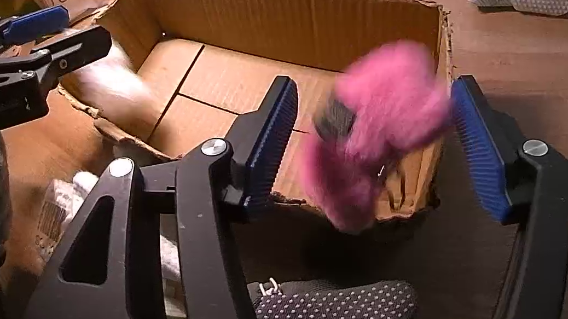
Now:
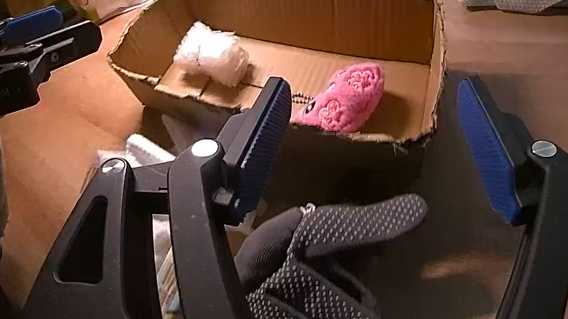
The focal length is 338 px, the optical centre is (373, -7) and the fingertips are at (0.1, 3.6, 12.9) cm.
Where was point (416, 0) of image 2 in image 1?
[414, 7]
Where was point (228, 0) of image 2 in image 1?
[191, 4]
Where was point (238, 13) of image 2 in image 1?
[204, 19]
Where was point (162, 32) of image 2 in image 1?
[121, 43]
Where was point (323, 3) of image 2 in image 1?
[298, 8]
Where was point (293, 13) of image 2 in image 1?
[264, 19]
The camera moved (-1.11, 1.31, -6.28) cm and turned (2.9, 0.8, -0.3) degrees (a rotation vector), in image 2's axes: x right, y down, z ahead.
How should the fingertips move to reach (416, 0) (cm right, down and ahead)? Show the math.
Same point in image 1: (414, 7)
Lens distortion: small
With the camera's turn undone = (414, 7) rotated by (-2.9, -0.8, 0.3) degrees = (409, 24)
Disparity in y = 24 - 0 = 24 px
Pixels from centre = 24 - (-7) = 31 px
Depth = (focal length * move down - pixels from centre * move ahead) / disparity = (338 * 1.31 - 31 * (-6.28)) / 24 = (442.78 - (-194.68)) / 24 = 637.46 / 24 = 26.6 cm
Right of the camera = (x - centre x) * depth / focal length = (416 - 373) * 26.6 / 338 = 3.4 cm
Down from the camera = (y - centre y) * depth / focal length = (0 - (-7)) * 26.6 / 338 = 0.6 cm
Offset = (right, down, depth) - fingertips = (3.4, 0.6, 26.6) - (0.1, 3.6, 12.9) = (3.3, -3.0, 13.7) cm
Between the fingers? no
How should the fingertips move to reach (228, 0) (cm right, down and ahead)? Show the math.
Same point in image 1: (191, 4)
Lens distortion: too large to triangulate
Estimated depth: about 30.9 cm
Right of the camera: about -14.2 cm
Down from the camera: about 0.7 cm
Offset = (right, down, depth) - fingertips = (-14.2, 0.7, 30.9) - (0.1, 3.6, 12.9) = (-14.3, -2.9, 18.0) cm
Between the fingers? no
